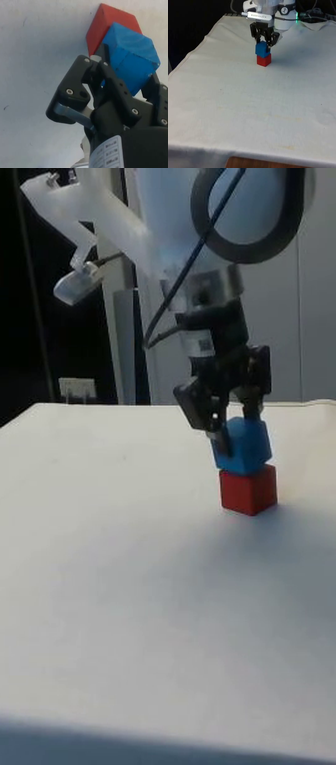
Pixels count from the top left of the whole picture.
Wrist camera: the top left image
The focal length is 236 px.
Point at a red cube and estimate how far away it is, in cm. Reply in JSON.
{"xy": [105, 25], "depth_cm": 25.5}
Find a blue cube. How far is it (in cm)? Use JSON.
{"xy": [130, 58], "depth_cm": 21.7}
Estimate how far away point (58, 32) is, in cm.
30.8
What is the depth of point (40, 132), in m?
0.472
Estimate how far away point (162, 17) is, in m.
0.311
